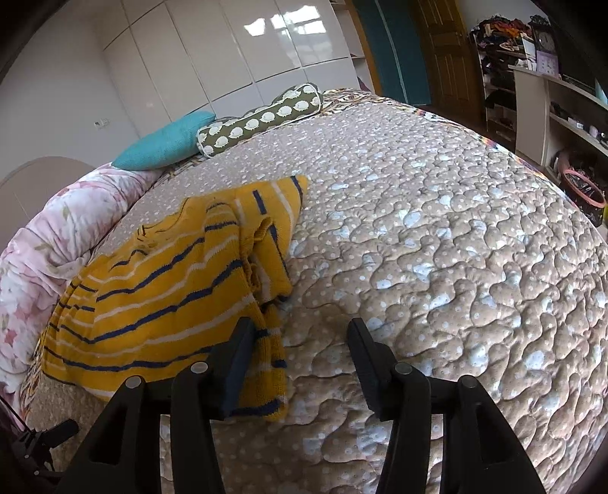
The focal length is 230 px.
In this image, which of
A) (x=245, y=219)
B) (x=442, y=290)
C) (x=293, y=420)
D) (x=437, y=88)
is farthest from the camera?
(x=437, y=88)

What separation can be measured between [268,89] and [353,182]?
199.2cm

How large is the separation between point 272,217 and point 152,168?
82.7 centimetres

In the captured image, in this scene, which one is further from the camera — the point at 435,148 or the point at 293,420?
the point at 435,148

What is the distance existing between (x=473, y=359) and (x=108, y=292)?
11.58 inches

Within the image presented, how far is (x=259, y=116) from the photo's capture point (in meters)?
0.596

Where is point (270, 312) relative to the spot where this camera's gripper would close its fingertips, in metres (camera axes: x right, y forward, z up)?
(-0.020, 0.013, 0.005)

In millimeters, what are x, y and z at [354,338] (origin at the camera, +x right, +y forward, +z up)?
(25, 101, -35)

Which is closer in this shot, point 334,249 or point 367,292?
point 367,292

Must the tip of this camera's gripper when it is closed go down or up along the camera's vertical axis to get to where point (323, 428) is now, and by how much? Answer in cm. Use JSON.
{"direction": "down", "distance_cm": 4.5}

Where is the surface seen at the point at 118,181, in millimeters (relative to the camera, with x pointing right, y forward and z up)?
(-636, 596, 282)

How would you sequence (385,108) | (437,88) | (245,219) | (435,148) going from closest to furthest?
1. (245,219)
2. (435,148)
3. (385,108)
4. (437,88)

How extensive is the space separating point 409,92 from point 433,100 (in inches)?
13.71

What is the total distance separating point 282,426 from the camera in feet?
0.322

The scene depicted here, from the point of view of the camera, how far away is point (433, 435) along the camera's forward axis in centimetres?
7.1

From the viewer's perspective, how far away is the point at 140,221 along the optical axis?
457 mm

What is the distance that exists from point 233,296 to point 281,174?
242 mm

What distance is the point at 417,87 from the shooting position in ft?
7.055

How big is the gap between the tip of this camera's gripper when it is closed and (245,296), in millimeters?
36

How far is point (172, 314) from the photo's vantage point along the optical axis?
0.144 metres

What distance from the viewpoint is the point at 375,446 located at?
3.05 inches

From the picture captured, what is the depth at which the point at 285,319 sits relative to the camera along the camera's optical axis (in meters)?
0.146

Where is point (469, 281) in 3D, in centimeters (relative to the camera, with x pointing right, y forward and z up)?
(10.5, 11.6, -1.2)

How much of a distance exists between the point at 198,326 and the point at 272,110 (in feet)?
2.213

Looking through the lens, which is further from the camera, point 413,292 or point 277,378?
point 413,292

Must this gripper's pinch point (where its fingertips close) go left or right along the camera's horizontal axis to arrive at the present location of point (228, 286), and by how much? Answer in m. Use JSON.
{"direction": "left", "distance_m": 0.044}

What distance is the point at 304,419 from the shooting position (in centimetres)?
9.8
